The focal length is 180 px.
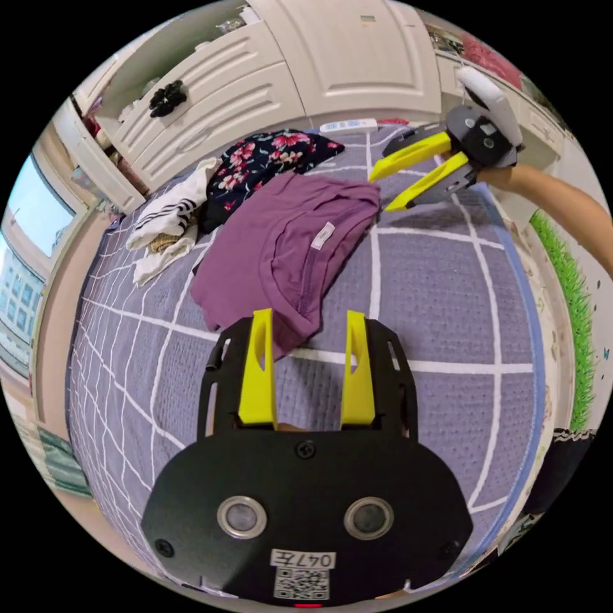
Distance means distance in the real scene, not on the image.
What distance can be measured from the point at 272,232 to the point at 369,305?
164 millimetres

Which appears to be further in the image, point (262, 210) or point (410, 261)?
point (262, 210)

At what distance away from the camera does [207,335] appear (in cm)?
24.6

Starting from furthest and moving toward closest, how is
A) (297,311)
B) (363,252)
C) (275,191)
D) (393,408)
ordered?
(275,191)
(363,252)
(297,311)
(393,408)

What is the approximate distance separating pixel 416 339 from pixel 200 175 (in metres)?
0.588

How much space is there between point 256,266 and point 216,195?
288 millimetres

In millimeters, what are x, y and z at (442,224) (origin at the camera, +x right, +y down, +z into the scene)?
(211, -138, 221)

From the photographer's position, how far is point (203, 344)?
24.1cm

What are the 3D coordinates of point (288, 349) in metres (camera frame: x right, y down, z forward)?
(-0.025, 0.044, 0.200)

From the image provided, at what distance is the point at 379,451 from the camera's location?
4.5cm

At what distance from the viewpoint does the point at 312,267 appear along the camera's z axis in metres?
0.215

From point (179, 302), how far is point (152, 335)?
0.103 m

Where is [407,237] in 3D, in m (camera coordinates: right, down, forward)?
(0.143, -0.107, 0.229)

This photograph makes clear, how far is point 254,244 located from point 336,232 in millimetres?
118

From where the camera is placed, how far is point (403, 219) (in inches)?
9.55

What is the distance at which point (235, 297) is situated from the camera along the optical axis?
0.732 ft

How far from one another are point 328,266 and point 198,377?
242 mm

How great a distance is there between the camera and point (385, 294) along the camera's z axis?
0.208 metres

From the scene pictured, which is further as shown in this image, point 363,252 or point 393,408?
point 363,252

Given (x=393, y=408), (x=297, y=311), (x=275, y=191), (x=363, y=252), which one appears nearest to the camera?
(x=393, y=408)

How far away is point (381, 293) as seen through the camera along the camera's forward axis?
0.209 m

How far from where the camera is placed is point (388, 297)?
0.205m
